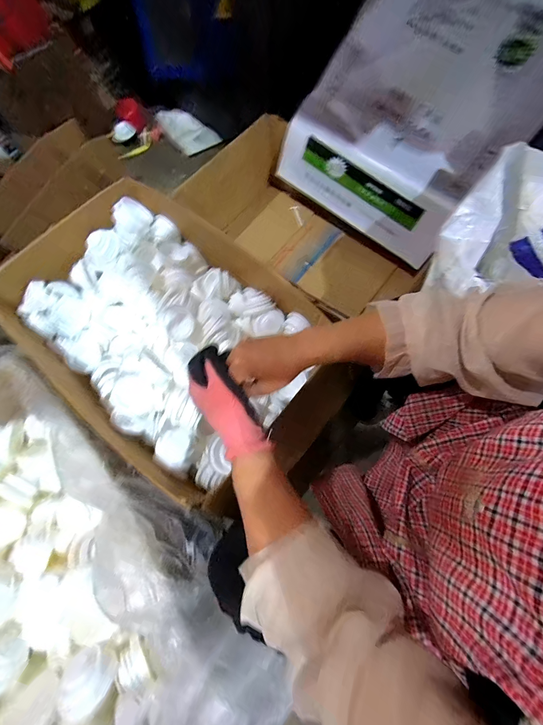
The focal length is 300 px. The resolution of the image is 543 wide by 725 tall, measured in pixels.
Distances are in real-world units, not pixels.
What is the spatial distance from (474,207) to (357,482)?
629 millimetres

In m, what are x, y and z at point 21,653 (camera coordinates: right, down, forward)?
(-0.457, 0.532, 0.547)

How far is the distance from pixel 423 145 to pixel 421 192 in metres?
0.16

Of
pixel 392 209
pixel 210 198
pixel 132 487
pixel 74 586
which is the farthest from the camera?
pixel 210 198

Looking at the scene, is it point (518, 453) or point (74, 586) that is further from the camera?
point (74, 586)

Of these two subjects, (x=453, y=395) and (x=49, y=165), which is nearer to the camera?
(x=453, y=395)

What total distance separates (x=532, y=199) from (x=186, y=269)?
2.616ft

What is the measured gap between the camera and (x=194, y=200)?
3.779ft

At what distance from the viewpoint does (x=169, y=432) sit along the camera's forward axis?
2.008 feet

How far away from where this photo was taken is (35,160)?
1.04 metres

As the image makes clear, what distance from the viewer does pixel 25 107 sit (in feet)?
3.34

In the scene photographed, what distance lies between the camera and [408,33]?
0.92m

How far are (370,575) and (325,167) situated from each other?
3.407ft

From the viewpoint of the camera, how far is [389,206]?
888 millimetres

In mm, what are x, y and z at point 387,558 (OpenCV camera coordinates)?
(146, 246, 376)

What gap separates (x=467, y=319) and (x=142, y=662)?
716 mm

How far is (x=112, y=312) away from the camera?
779mm

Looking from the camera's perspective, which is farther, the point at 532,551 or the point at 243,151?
the point at 243,151

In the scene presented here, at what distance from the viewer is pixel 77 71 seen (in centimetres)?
124.9

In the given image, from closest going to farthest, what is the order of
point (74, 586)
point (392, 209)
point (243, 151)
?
1. point (74, 586)
2. point (392, 209)
3. point (243, 151)

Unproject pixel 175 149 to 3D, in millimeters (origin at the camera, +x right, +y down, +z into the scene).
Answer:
(-404, -897, 1262)

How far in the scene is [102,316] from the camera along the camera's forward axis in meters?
0.77

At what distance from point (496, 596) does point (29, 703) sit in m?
0.79
